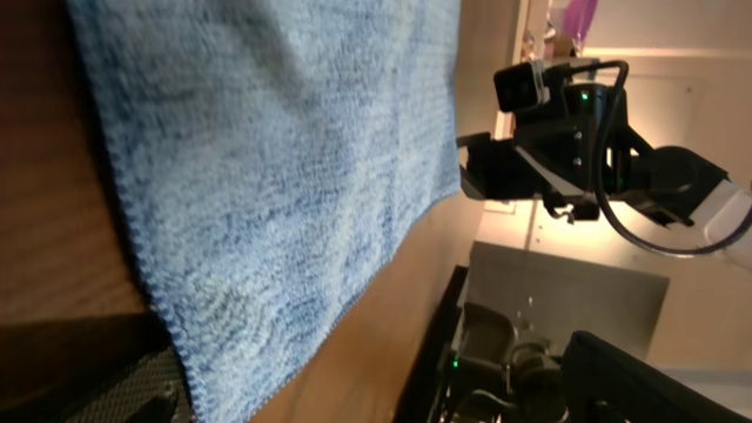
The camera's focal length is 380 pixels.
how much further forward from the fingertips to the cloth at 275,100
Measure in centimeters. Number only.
4.5

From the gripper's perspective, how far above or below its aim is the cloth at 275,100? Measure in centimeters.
up by 5.2

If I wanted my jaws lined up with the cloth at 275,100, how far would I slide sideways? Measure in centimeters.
left by 3.0

